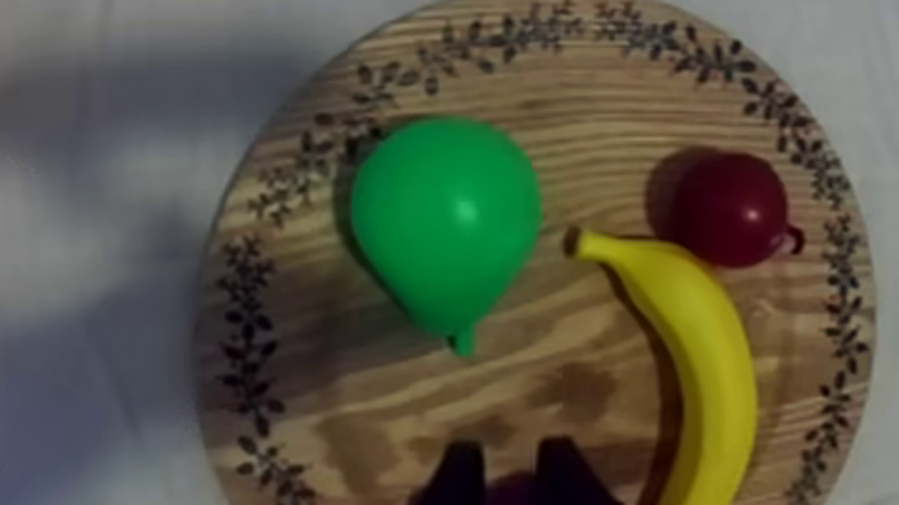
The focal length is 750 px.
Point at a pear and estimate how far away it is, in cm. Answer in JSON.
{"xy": [444, 208], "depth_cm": 25.7}
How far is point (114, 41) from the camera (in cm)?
27.0
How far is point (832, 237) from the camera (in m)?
0.347
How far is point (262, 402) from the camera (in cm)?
30.1
